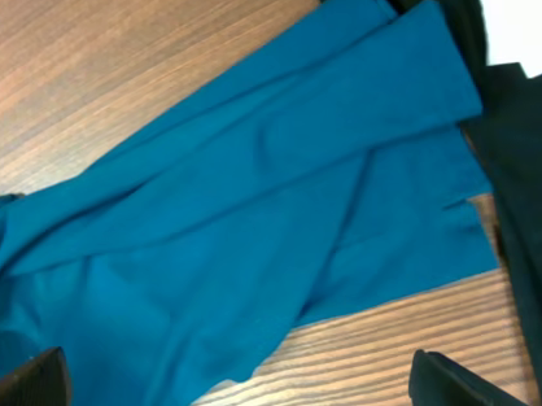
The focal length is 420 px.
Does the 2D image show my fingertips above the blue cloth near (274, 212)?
No.
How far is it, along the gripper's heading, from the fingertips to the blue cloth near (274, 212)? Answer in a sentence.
To be level with the blue cloth near (274, 212), the gripper must still advance 26.8 centimetres.
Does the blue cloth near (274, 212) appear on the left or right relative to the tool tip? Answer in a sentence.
To reach the blue cloth near (274, 212), the hand has to go right.
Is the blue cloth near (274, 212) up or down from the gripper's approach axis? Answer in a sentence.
To aim directly at the blue cloth near (274, 212), the end effector must shift, in its own frame, down.
